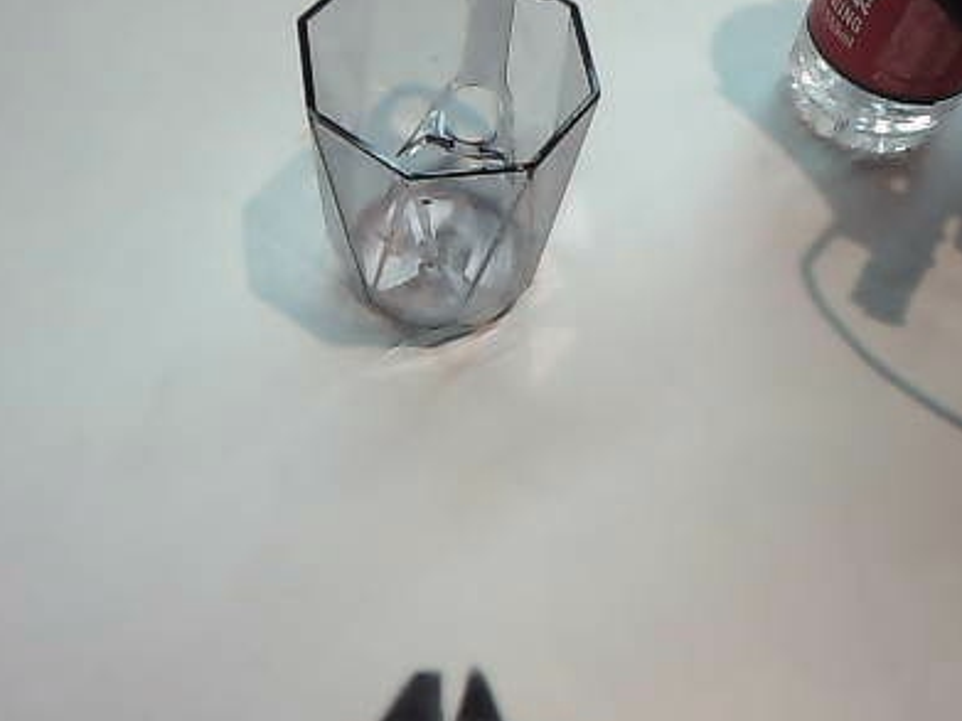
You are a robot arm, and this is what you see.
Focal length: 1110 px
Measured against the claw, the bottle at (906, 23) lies right.
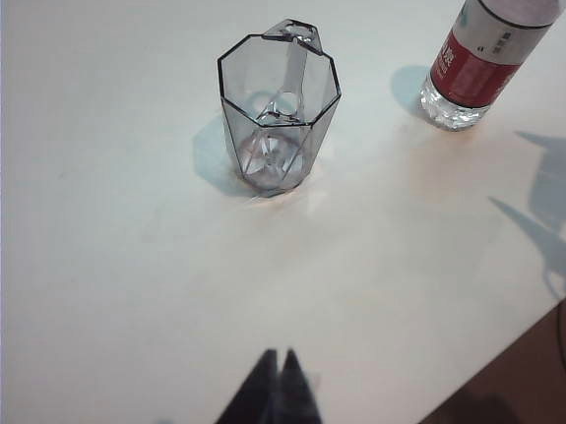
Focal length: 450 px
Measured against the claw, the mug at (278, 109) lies left.
